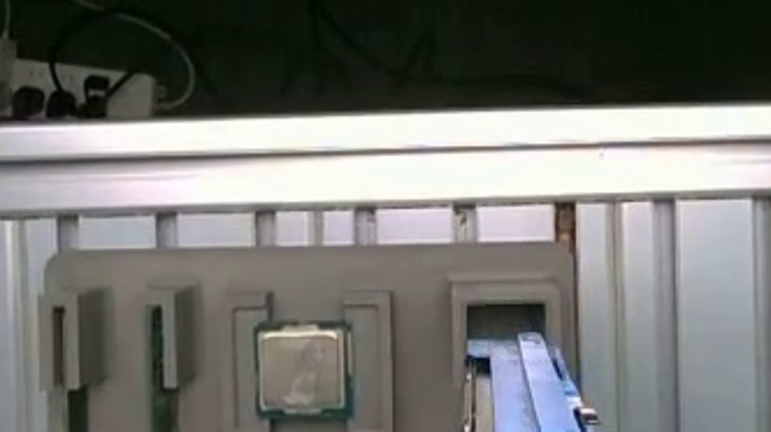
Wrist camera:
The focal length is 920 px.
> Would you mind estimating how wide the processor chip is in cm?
3.4
